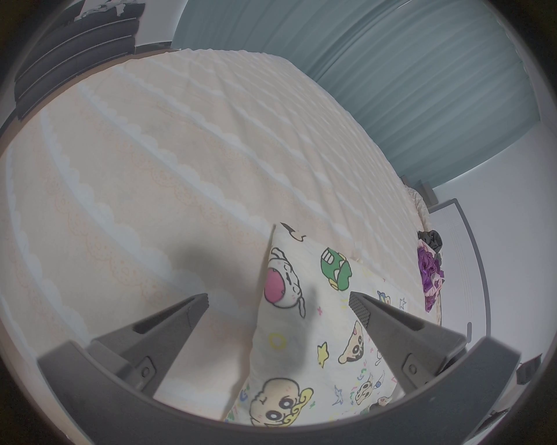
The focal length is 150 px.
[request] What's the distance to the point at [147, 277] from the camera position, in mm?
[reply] About 81mm
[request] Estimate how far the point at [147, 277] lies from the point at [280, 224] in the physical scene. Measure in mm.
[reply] About 124mm
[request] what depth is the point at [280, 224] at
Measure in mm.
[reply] About 154mm
